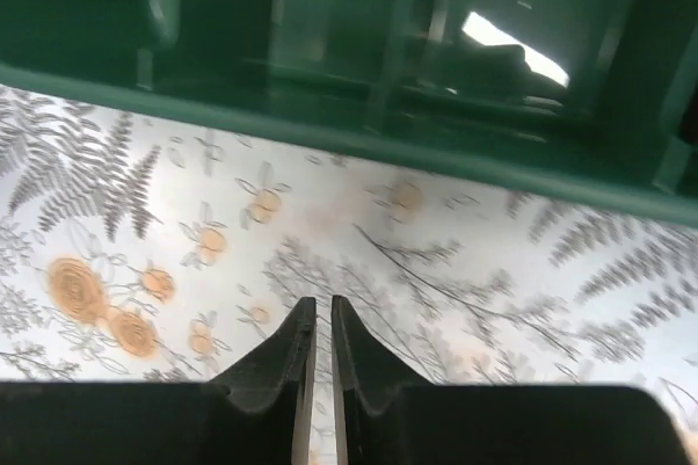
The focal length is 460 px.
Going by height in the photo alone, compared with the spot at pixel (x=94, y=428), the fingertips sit higher.
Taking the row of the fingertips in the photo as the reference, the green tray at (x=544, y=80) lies above it.
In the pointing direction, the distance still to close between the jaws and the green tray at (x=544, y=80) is 6.4 cm.
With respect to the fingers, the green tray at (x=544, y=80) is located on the right.
